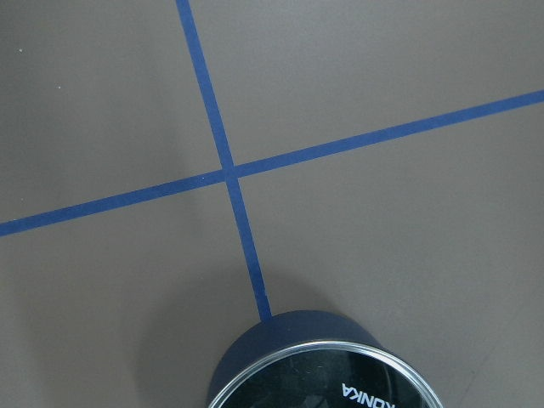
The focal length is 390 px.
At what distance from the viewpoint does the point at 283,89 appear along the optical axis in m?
0.322

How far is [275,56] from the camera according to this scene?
32.0 centimetres

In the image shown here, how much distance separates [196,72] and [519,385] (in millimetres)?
392

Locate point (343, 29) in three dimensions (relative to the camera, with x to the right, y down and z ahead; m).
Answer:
(0.059, -0.145, 0.324)

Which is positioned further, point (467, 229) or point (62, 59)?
point (467, 229)

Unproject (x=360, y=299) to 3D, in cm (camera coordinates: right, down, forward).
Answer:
(7.6, 8.0, 33.6)

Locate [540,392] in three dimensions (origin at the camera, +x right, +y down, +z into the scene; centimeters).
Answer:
(24.4, 17.0, 35.5)

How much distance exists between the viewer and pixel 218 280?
1.063 ft

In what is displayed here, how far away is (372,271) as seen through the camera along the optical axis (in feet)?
1.101

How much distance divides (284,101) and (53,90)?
181mm

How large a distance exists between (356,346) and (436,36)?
26.1cm

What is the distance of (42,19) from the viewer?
0.303m

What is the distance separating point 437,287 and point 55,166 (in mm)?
331

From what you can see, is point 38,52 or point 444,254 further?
point 444,254

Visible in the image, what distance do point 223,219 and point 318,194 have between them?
0.082 m

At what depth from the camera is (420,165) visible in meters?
0.335

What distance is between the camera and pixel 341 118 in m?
0.327

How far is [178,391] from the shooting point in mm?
325

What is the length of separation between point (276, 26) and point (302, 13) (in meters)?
0.024

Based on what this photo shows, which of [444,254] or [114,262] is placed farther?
[444,254]

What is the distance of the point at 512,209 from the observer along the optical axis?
1.131 feet
